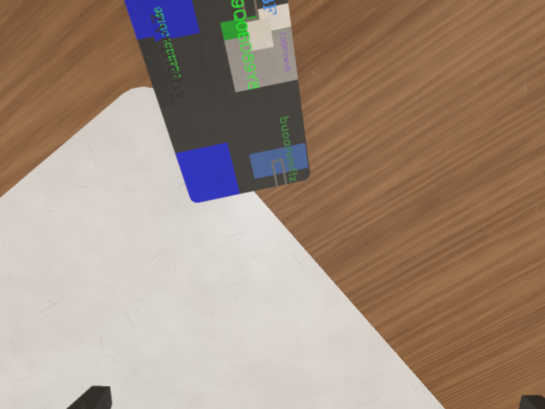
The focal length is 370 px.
1. Please tell me the depth of the card at (x=226, y=91) as seen from the camera. In centimeters, please.
roughly 14.1 centimetres
2. Out of point (x=147, y=377) and point (x=326, y=93), which one is the farther away?
point (x=147, y=377)
3. Give me the range from the camera to point (x=62, y=123). In centimeters, please.
roughly 14.1 centimetres
4. How much distance lies between the card at (x=226, y=91) and point (x=132, y=268), point to point? In centimeters, please.
roughly 9.7 centimetres
5. If you measured straight from point (x=147, y=377) to point (x=141, y=216) with a ruler, what would you get? In centimeters, please.
roughly 11.3 centimetres
6. From where this photo was taken, how far away is point (x=141, y=216)? In centimeters, please.
roughly 16.5 centimetres
7. How much distance separates the camera from point (x=452, y=322)? In centimeters, please.
roughly 23.0 centimetres
8. i need the depth for point (x=132, y=268)
In centimeters, please.
roughly 17.9 centimetres
